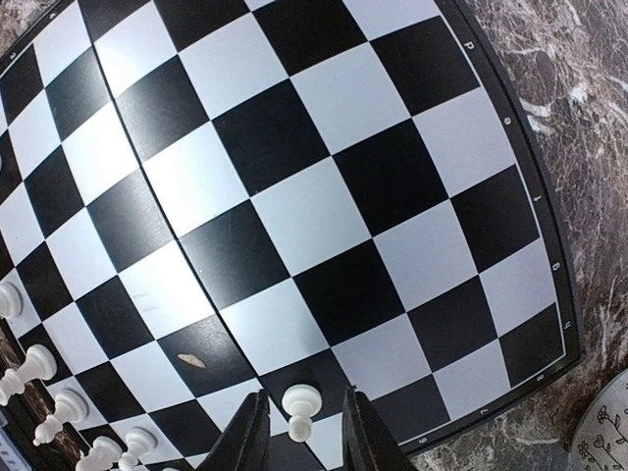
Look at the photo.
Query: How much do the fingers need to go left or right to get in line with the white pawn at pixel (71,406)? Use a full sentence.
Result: The horizontal offset in the image from the tool tip to the white pawn at pixel (71,406) is 12.1 centimeters to the left.
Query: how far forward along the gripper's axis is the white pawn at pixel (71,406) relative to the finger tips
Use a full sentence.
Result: Along the tool axis, the white pawn at pixel (71,406) sits beyond the tool tip by 1.6 centimeters.
